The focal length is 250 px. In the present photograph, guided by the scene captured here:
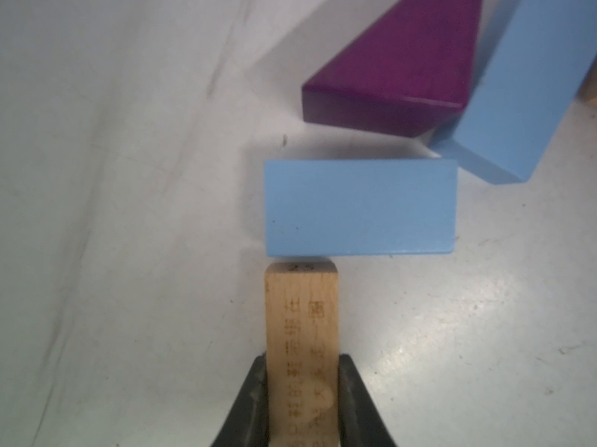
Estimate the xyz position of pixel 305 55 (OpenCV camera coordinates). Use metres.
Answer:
(0.002, -0.052, 0.082)

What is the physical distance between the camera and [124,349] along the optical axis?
0.310ft

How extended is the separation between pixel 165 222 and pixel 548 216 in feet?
0.445

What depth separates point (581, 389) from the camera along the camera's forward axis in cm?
9.7

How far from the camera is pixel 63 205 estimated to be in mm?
88

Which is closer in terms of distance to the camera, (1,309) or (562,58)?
(562,58)

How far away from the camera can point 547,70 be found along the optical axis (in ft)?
0.232

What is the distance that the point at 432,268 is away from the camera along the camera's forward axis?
0.092 m

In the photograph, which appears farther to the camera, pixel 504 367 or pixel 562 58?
pixel 504 367

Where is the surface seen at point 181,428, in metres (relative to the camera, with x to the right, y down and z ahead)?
(-0.046, 0.075, 0.098)

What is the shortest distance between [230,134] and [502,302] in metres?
0.113

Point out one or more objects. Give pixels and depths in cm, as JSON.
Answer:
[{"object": "engraved tan block", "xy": [301, 309], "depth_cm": 7.6}, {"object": "purple triangle", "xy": [397, 66], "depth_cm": 6.0}]

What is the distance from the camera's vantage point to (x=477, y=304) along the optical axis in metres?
0.093

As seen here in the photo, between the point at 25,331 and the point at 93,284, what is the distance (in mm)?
32

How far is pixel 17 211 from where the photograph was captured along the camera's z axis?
0.289 feet

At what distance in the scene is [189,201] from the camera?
88 mm

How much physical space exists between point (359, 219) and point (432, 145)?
3.6cm
